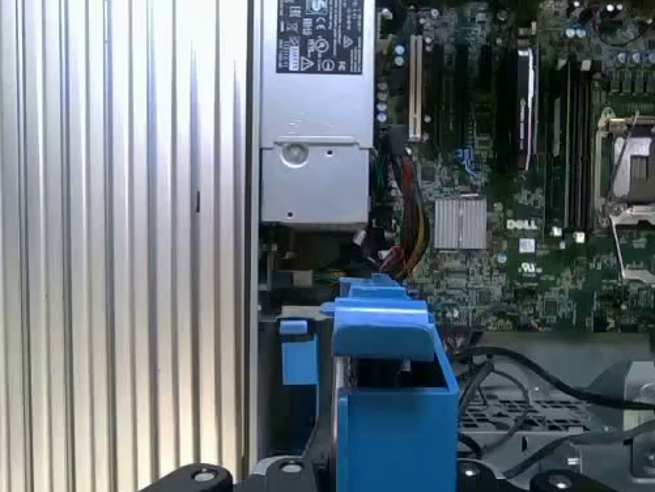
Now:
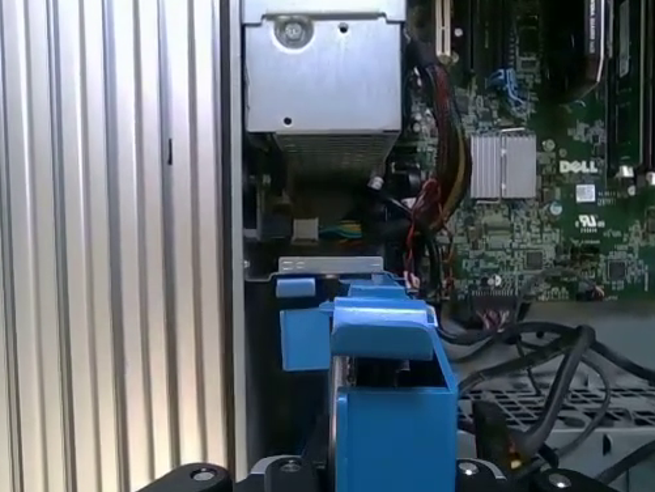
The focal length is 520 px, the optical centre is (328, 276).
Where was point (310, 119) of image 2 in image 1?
[306, 214]
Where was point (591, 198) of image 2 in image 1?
[531, 249]
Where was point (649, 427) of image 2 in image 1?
[557, 431]
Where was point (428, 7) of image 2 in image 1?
[405, 96]
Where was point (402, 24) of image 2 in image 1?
[370, 148]
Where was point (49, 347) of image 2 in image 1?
[98, 356]
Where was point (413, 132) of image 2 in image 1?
[390, 196]
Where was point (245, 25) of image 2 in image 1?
[262, 148]
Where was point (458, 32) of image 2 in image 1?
[427, 118]
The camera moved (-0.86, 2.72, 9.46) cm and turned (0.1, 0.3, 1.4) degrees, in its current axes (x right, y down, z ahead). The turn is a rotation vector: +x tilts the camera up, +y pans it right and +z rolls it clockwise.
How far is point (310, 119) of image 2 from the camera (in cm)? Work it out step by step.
In image 1: (306, 214)
Lens distortion: small
Corrected for the turn = (306, 214) rotated by (-0.1, -0.3, -1.4) degrees = (302, 215)
Shift in y = 215 - 119 = 96 px
Pixels from centre = 215 - 276 = -61 px
Depth = (focal length * move down - pixels from centre * move ahead) / shift = (520 * 2.72 - (-61) * 9.46) / 96 = (1414.4 - (-577.06)) / 96 = 1991.46 / 96 = 20.7 cm
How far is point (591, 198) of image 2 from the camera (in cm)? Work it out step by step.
In image 1: (531, 249)
Lens distortion: small
Corrected for the turn = (531, 249) rotated by (-0.1, -0.3, -1.4) degrees = (527, 245)
Shift in x = 527 - 591 = -64 px
Pixels from centre = 527 - 328 = 199 px
Depth = (focal length * move right - pixels from centre * move ahead) / shift = (520 * (-0.86) - 199 * 9.46) / (-64) = (-447.2 - 1882.54) / (-64) = -2329.74 / (-64) = 36.4 cm
